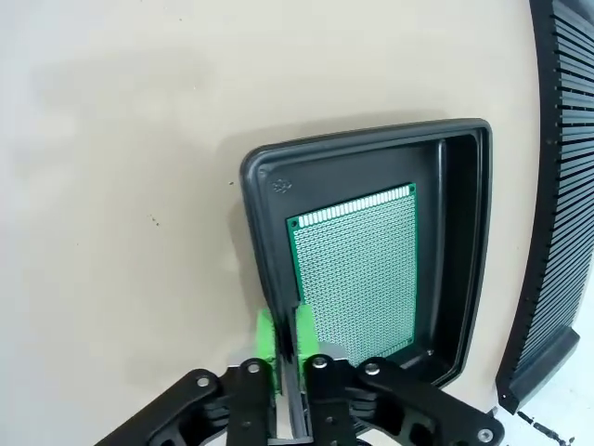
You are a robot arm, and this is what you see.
Question: How much distance lies between the spot at [460, 304] and the BCB seen at [357, 269], point to point?
A) 4.1 cm
B) 2.0 cm
C) 8.2 cm
Answer: C) 8.2 cm

Question: What distance separates the BCB seen at [357, 269] from the camera?
A) 16.4 cm
B) 9.2 cm
Answer: A) 16.4 cm

Question: What's the z-distance of the tray seen at [371, 139] from the camera?
A) 3.6 cm
B) 12.5 cm
C) 6.7 cm
Answer: B) 12.5 cm

Question: Give the depth of the spot at [460, 304] relative to the camera.
A) 13.4 cm
B) 18.9 cm
Answer: B) 18.9 cm

Question: What is the Euclidean distance between the spot at [568, 162] and the tray seen at [371, 139]?
A) 46.7 cm
B) 33.3 cm
C) 65.5 cm
D) 23.7 cm
Answer: D) 23.7 cm

Question: Pick the nearer of the spot at [454, 284] and the spot at [568, 162].
A) the spot at [454, 284]
B) the spot at [568, 162]
Answer: A) the spot at [454, 284]

Question: Tell me which of the spot at [518, 31] and the spot at [402, 93] is more distant from the lens.
A) the spot at [518, 31]
B) the spot at [402, 93]
Answer: A) the spot at [518, 31]

